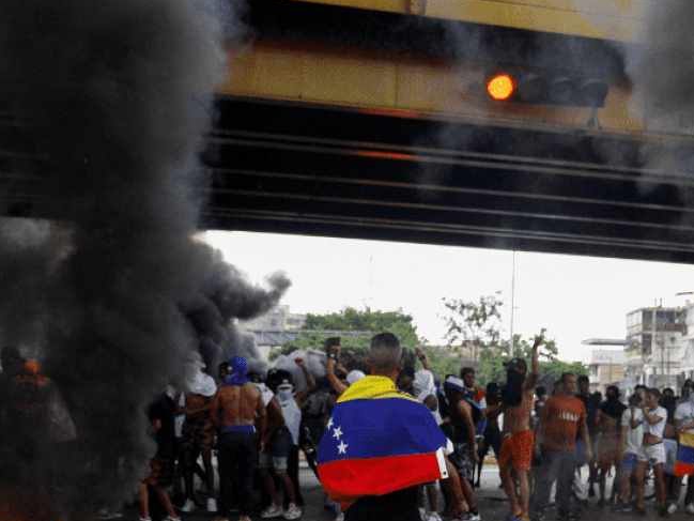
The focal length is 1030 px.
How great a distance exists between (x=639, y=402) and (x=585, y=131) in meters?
3.32

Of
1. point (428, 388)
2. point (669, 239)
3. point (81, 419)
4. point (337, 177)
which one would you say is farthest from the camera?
point (669, 239)

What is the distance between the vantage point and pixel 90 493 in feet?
18.5

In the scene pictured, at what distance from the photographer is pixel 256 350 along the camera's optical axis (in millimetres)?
20631

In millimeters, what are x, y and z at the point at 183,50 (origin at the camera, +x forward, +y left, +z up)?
(6917, 1086, 1393)

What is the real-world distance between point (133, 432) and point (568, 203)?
11.2 meters

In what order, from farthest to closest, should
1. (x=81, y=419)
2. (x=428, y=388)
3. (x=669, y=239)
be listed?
(x=669, y=239), (x=428, y=388), (x=81, y=419)

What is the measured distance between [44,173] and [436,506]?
6542 millimetres

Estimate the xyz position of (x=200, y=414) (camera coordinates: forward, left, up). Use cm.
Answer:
(1060, 151, -159)

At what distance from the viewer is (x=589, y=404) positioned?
1481 centimetres

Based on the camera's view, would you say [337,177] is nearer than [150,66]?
No

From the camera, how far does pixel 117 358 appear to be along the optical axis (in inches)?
234

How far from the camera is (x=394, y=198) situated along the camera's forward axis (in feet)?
51.1

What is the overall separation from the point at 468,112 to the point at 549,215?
19.8 feet

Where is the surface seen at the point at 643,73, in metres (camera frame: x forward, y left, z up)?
(10.01, -2.90, 1.83)

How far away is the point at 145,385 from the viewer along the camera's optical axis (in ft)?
20.1

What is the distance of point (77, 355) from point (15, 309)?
1.50 feet

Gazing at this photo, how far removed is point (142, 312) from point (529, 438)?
216 inches

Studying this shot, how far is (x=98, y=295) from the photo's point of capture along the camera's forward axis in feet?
19.6

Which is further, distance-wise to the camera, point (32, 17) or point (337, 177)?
point (337, 177)

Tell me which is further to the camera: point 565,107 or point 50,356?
point 565,107

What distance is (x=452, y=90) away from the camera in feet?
37.3

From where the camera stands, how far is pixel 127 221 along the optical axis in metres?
6.12
